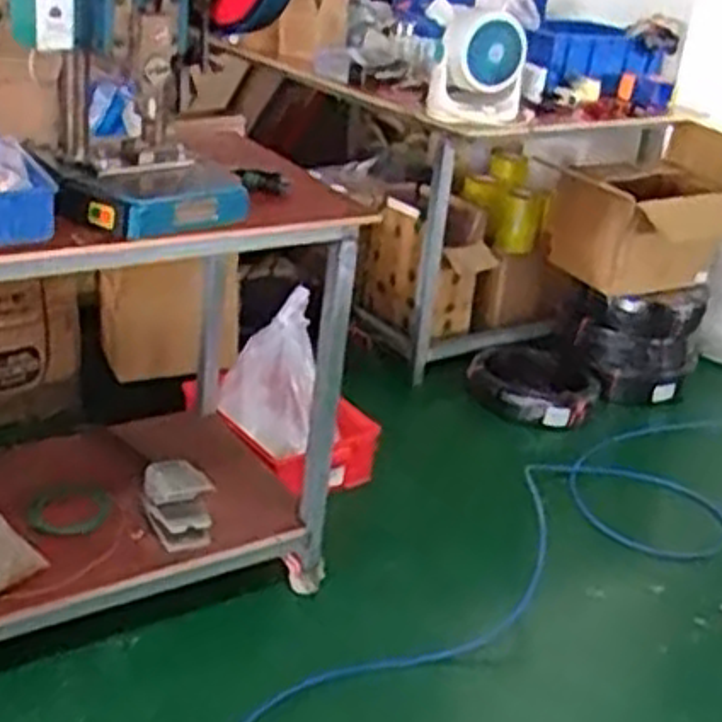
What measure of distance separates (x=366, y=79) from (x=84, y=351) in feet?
3.151

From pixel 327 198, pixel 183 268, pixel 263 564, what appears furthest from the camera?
pixel 183 268

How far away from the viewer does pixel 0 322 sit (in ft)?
7.351

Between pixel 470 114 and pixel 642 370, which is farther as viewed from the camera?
pixel 642 370

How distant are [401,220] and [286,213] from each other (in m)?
1.003

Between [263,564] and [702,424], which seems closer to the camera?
[263,564]

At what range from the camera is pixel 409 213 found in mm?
2688

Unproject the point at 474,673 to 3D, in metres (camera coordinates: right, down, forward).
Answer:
(0.211, 0.584, 2.023)

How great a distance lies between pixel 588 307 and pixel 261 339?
0.875m

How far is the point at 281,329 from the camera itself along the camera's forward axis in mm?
2318

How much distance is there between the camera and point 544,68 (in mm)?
2523

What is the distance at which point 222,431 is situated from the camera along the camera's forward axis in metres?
2.236

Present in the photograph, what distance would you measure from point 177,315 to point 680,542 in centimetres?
118.0

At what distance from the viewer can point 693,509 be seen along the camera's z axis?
7.617ft

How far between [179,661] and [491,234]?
1.391m

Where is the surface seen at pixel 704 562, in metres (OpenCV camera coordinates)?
(0.710, 0.416, 2.242)

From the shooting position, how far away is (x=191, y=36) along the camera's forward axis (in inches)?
59.54

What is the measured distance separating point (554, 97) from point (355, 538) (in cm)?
114.2

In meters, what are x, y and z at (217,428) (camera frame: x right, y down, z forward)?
(-0.305, 0.142, 2.236)

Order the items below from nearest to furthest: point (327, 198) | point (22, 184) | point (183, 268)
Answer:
point (22, 184) < point (327, 198) < point (183, 268)

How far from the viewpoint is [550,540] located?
2255mm

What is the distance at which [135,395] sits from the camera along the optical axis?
8.035ft

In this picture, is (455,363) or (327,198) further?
(455,363)
